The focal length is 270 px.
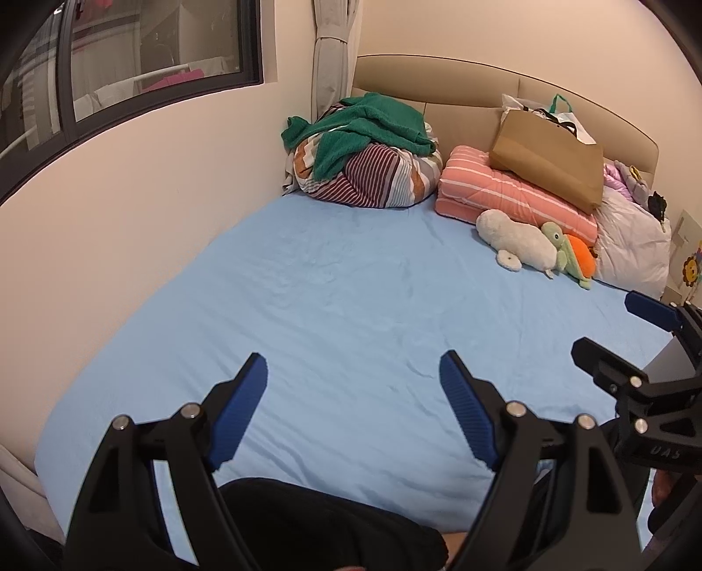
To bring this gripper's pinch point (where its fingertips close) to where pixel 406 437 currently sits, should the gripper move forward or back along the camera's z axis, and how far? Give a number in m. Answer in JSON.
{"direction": "forward", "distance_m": 0.248}

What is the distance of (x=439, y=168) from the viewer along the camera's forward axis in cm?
94.9

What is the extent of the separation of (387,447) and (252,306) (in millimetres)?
421

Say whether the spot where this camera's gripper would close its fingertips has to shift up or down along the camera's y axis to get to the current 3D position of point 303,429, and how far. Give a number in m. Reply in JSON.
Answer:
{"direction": "down", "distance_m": 0.199}

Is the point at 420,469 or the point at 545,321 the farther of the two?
the point at 545,321

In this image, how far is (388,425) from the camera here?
0.396 meters

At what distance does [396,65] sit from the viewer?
992 millimetres

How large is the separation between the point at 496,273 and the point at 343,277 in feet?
1.380

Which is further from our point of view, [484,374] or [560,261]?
[560,261]

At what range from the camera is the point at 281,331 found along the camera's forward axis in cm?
54.3

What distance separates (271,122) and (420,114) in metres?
0.646

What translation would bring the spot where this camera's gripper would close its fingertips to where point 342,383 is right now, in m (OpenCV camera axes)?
(-0.018, 0.137, 0.326)

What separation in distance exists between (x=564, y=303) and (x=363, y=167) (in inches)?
30.12

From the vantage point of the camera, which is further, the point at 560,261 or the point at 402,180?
the point at 402,180

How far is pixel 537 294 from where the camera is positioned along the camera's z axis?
60.4 cm

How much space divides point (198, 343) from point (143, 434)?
0.526 m

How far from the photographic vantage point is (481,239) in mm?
796

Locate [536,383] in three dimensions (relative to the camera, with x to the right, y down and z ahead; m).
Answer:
(0.367, 0.195, 0.422)

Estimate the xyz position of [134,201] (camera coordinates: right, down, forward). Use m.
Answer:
(-0.577, -0.224, 0.514)

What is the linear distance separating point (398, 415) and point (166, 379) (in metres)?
0.466

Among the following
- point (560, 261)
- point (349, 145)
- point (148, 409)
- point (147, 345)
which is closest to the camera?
point (148, 409)

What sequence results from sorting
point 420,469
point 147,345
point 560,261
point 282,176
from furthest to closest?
1. point 282,176
2. point 560,261
3. point 147,345
4. point 420,469

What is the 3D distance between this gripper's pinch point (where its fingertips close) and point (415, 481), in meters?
0.338

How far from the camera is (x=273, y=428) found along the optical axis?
1.276 ft

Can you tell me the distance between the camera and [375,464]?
0.348m

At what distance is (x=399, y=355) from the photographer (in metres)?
0.496

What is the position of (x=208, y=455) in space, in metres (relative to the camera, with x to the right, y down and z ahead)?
(-0.044, 0.051, 0.061)
